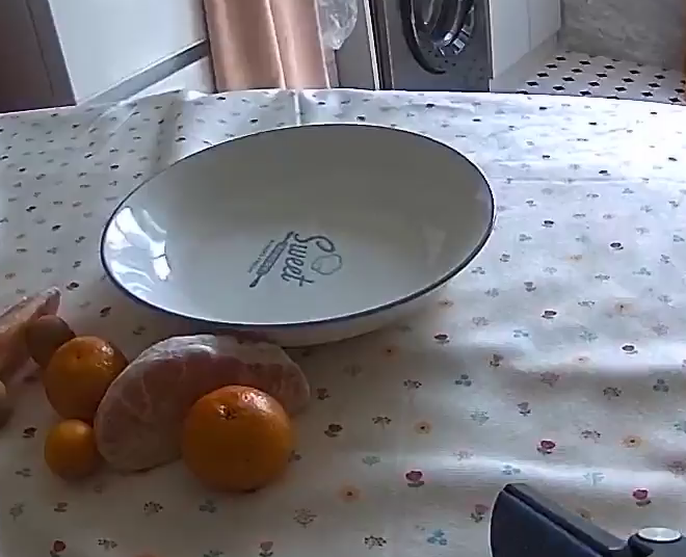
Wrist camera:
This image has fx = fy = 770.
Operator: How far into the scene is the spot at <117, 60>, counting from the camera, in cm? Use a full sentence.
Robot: The estimated depth of the spot at <117, 60> from the camera is 118cm.
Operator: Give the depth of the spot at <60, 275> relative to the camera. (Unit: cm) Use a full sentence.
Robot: The estimated depth of the spot at <60, 275> from the camera is 43cm.
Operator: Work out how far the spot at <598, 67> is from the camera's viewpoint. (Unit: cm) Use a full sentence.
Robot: Along the camera's viewing axis, the spot at <598, 67> is 260cm out.
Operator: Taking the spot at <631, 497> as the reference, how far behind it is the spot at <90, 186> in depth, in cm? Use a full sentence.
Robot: The offset in depth of the spot at <90, 186> relative to the spot at <631, 497> is 26cm.
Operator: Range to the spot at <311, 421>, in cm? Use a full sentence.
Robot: The camera sees the spot at <311, 421> at a depth of 32cm.
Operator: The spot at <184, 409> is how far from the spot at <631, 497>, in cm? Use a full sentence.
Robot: The actual distance between the spot at <631, 497> and the spot at <184, 409> is close to 18cm.
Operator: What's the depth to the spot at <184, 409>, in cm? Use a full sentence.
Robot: The spot at <184, 409> has a depth from the camera of 30cm.
